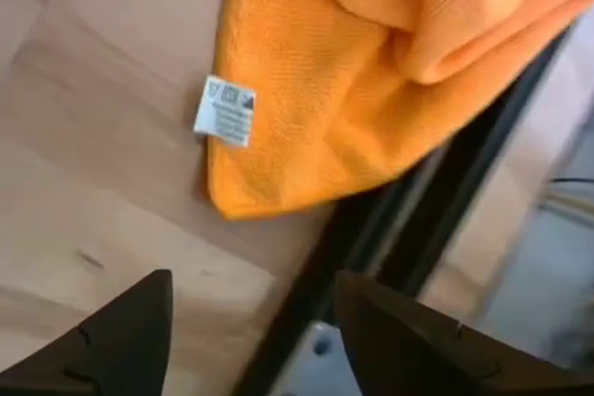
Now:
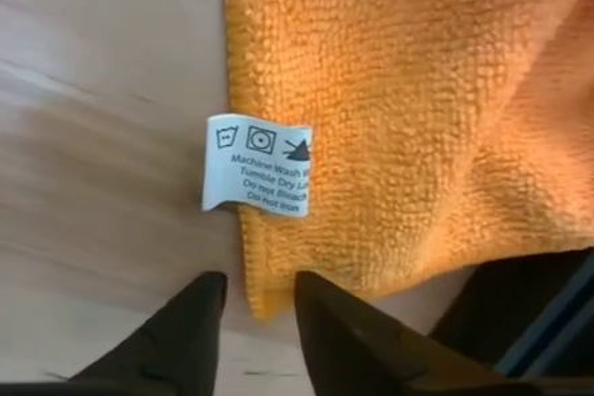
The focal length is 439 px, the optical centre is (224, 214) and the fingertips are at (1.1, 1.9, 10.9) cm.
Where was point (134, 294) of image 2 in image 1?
[147, 197]
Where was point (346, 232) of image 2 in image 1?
[266, 161]
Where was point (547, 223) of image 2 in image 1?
[366, 169]
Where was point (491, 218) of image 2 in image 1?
[337, 167]
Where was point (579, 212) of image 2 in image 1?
[380, 162]
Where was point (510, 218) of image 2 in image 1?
[346, 168]
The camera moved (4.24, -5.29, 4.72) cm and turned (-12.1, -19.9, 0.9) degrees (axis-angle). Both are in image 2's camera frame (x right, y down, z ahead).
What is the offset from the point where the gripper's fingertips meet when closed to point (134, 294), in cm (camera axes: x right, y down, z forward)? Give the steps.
Match in image 1: (147, 197)
Lens distortion: small
Without the rotation = (147, 197) rotated by (12.1, 19.9, -0.9) degrees = (301, 101)
Shift in y = 101 − 294 = -193 px
Pixels from centre = 101 − 214 = -113 px
Depth = (focal length × move down − pixels from centre × move ahead) ÷ shift = (439 × (-5.29) − (-113) × 4.72) ÷ (-193) = (-2322.31 − (-533.36)) ÷ (-193) = -1788.95 ÷ (-193) = 9.3 cm
Right of the camera = (x − centre x) × depth ÷ focal length = (134 − 224) × 9.3 ÷ 439 = -1.9 cm
Down from the camera = (y − centre y) × depth ÷ focal length = (294 − 214) × 9.3 ÷ 439 = 1.7 cm
Offset = (right, down, depth) − fingertips = (-1.9, 1.7, 9.3) − (1.1, 1.9, 10.9) = (-3.0, -0.2, -1.6) cm
Between the fingers? maybe
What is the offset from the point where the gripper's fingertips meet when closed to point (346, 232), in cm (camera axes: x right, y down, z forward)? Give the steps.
Match in image 1: (266, 161)
Lens distortion: small
Without the rotation = (266, 161) rotated by (12.1, 19.9, -0.9) degrees = (438, 49)
Shift in y = 49 − 232 = -183 px
Pixels from centre = 49 − 214 = -165 px
Depth = (focal length × move down − pixels from centre × move ahead) ÷ shift = (439 × (-5.29) − (-165) × 4.72) ÷ (-183) = (-2322.31 − (-778.8)) ÷ (-183) = -1543.51 ÷ (-183) = 8.4 cm
Right of the camera = (x − centre x) × depth ÷ focal length = (346 − 224) × 8.4 ÷ 439 = 2.3 cm
Down from the camera = (y − centre y) × depth ÷ focal length = (232 − 214) × 8.4 ÷ 439 = 0.3 cm
Offset = (right, down, depth) − fingertips = (2.3, 0.3, 8.4) − (1.1, 1.9, 10.9) = (1.2, -1.6, -2.5) cm
Between the fingers? no
